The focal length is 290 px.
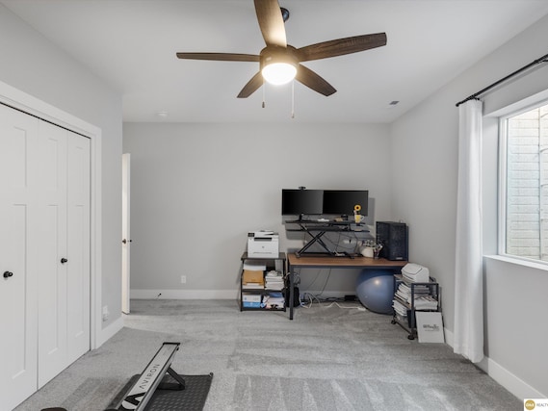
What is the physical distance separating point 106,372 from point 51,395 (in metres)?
0.38

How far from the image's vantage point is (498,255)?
7.82ft

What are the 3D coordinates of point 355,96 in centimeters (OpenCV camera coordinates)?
(89, -119, 324)

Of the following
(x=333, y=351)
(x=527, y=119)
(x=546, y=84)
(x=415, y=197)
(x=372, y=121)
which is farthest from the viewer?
(x=372, y=121)

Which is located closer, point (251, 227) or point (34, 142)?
point (34, 142)

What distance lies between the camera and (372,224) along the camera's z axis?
435 centimetres

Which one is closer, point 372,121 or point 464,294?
point 464,294

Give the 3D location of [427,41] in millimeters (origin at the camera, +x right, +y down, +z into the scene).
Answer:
(1102, -1183, 2168)

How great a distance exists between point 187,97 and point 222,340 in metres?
2.60

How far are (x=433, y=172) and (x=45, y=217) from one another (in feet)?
11.8

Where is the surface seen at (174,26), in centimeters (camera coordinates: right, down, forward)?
(-67, -120, 194)

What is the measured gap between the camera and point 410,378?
232 cm

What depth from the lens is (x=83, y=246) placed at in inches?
101

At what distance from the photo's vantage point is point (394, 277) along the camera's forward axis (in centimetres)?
364

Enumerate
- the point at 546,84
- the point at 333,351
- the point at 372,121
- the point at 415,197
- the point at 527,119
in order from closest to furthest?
the point at 546,84 < the point at 527,119 < the point at 333,351 < the point at 415,197 < the point at 372,121

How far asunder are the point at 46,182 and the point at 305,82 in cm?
203

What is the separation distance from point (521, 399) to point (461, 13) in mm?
2566

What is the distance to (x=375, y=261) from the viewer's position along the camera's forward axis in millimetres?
3693

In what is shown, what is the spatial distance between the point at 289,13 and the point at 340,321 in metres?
3.09

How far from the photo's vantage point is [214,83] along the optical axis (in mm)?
2825

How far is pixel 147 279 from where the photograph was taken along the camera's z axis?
4156 millimetres

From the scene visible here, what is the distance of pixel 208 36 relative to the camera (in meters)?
2.05

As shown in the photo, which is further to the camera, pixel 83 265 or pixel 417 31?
pixel 83 265
